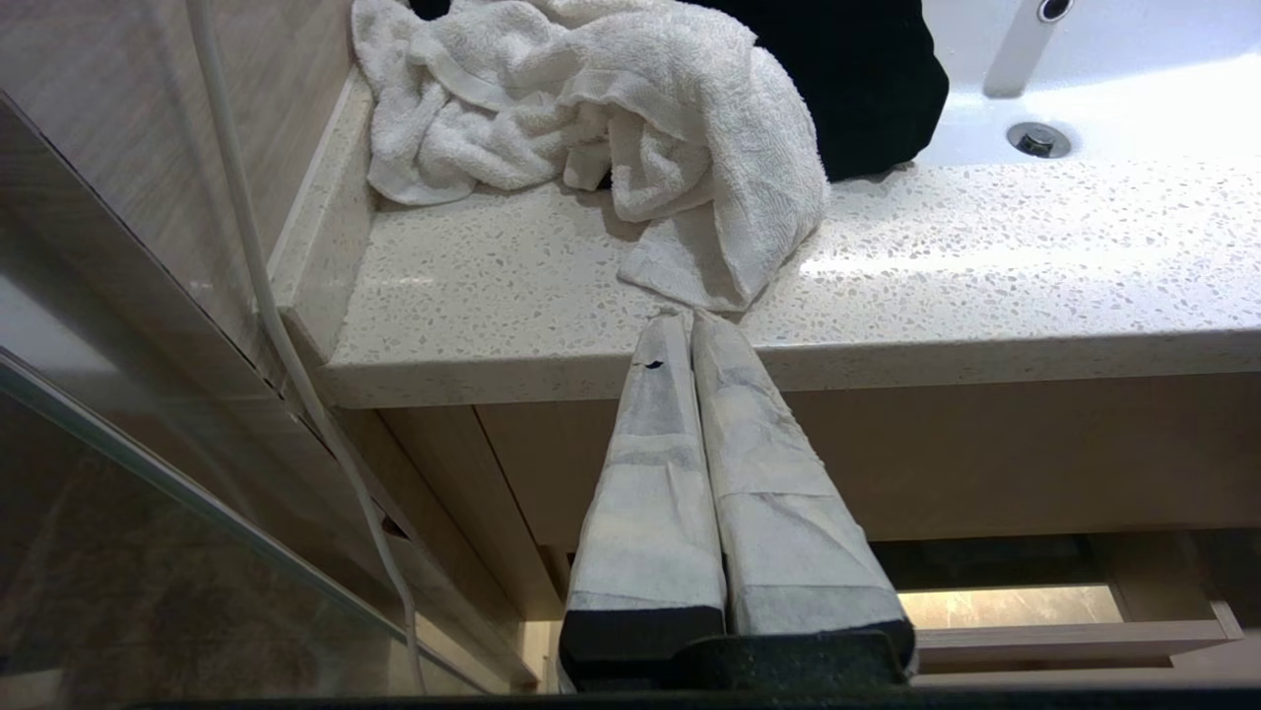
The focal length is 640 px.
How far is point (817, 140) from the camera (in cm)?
34.5
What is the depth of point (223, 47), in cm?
25.1
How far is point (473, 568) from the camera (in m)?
0.582
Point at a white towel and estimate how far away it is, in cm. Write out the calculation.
Pixel: (518, 82)
Edge pixels: (354, 35), (825, 200)
Apparent size = √((825 − 354)² + (200 − 35)²) = 499 px
Actual size ≈ 27.6 cm
Depth = focal length × actual size / apparent size = 640 × 27.6 / 499 = 35.4 cm
